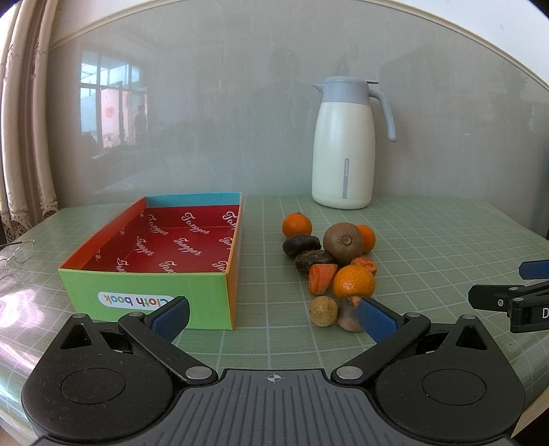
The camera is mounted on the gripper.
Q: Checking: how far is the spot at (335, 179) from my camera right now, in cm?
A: 47.0 cm
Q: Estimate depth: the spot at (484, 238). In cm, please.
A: 36.8 cm
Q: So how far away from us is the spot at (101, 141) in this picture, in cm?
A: 53.0 cm
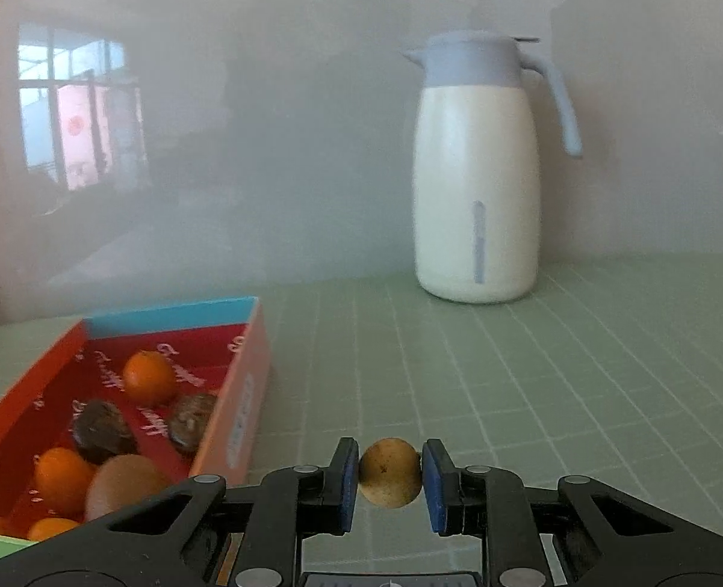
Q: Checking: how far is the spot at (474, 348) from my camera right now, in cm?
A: 35.2 cm
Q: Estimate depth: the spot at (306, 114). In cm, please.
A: 48.8 cm
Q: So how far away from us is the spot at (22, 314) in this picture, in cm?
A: 56.0 cm
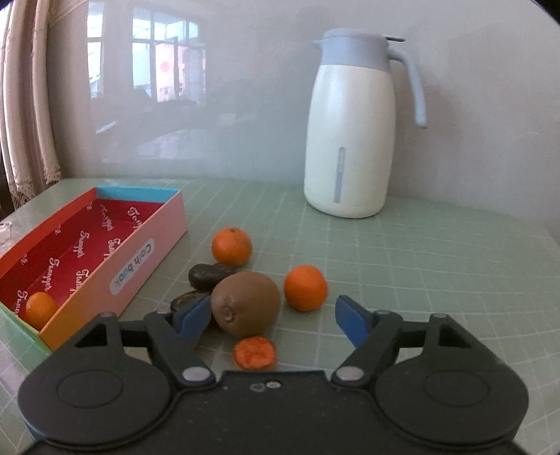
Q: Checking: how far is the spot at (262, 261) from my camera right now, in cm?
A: 28.1 cm
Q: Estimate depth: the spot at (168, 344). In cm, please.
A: 6.8 cm
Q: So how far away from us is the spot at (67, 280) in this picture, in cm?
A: 23.3 cm
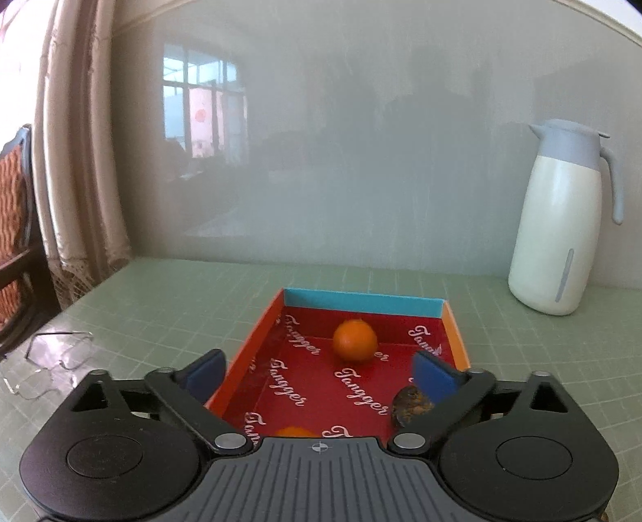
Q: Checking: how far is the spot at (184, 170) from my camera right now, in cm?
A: 51.7 cm
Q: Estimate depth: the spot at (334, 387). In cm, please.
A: 25.2 cm
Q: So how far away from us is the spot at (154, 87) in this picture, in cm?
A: 46.7 cm
